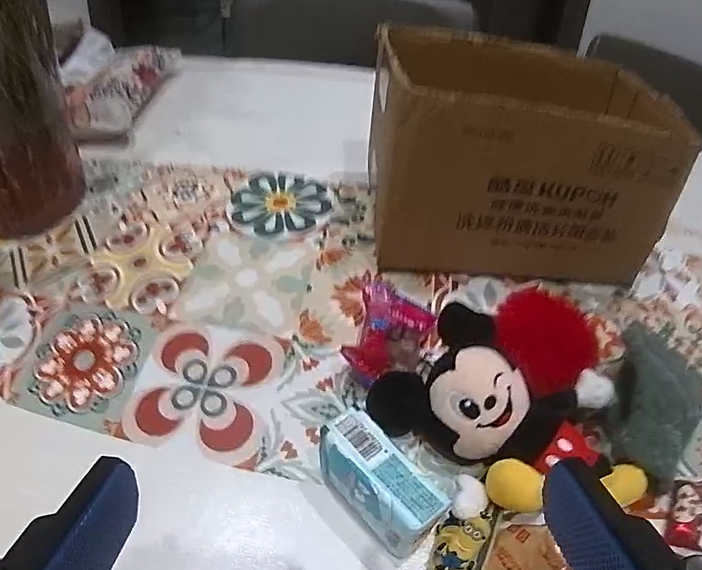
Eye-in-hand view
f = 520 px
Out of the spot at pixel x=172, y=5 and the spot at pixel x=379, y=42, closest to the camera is the spot at pixel x=379, y=42.
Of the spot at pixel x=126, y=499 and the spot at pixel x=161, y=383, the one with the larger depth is the spot at pixel x=161, y=383.
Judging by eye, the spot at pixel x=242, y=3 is 68 cm from the camera.
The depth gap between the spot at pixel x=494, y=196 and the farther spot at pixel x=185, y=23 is 124 cm.
